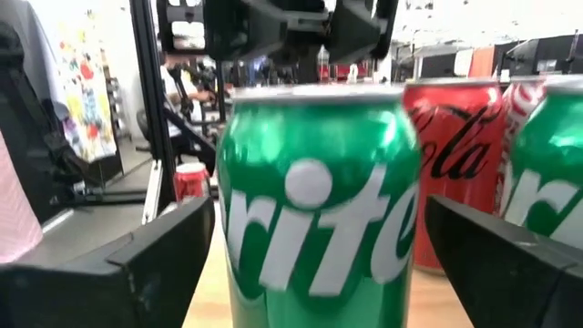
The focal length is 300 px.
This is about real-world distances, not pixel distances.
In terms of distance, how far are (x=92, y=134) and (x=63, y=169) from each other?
9.018 feet

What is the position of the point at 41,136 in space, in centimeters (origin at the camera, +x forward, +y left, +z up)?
(65.9, 56.0, 5.8)

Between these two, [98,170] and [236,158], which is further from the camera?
[98,170]

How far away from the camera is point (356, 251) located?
0.080 metres

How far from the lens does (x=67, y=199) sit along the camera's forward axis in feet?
2.313

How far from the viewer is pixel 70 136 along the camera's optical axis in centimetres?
270.9

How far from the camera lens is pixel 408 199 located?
0.084 meters

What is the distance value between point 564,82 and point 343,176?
0.071 metres

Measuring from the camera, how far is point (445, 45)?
4.601m

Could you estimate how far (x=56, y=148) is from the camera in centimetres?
67.3

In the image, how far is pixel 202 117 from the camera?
216.5 centimetres

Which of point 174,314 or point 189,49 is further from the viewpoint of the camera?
point 189,49

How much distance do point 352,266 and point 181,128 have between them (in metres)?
0.661

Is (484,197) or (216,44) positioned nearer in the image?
(484,197)

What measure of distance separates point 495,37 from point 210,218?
5.454 metres

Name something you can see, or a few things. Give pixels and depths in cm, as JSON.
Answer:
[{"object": "green can", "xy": [317, 219], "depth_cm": 7.6}]

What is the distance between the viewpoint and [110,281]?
55 mm

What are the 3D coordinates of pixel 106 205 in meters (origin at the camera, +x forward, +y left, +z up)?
(0.718, 0.450, -0.107)
